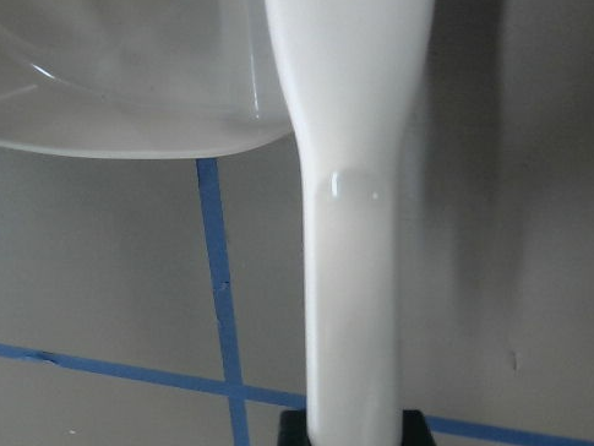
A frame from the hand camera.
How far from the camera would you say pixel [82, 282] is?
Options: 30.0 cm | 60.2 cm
30.0 cm

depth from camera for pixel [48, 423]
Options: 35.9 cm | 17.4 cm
35.9 cm

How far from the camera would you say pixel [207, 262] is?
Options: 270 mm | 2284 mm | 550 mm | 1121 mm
270 mm

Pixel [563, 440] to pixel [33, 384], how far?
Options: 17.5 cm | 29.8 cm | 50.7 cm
29.8 cm

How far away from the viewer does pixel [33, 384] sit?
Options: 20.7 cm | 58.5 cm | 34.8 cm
34.8 cm

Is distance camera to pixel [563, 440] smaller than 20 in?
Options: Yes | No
Yes

